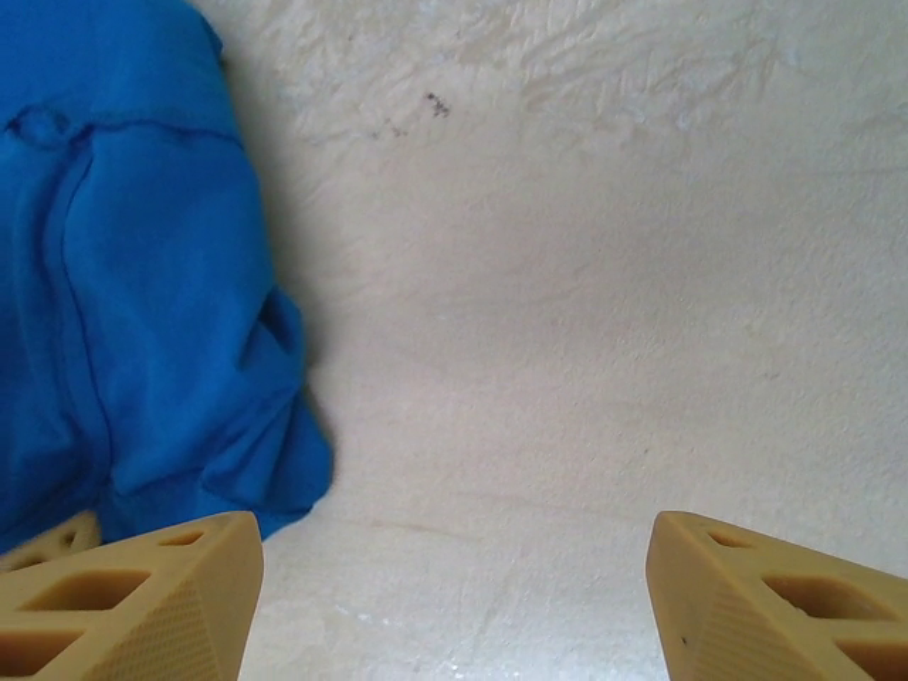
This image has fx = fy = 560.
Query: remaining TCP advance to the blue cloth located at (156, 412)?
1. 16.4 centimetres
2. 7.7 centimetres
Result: 2
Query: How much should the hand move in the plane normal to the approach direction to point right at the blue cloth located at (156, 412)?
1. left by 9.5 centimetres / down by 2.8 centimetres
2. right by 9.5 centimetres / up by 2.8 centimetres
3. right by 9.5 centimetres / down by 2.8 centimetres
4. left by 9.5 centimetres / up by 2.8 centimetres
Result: 1
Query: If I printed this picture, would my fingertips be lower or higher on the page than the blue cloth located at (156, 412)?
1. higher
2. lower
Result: 2
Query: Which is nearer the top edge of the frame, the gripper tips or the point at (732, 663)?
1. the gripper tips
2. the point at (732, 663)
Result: 1
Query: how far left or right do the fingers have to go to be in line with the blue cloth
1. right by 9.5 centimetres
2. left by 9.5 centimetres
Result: 2
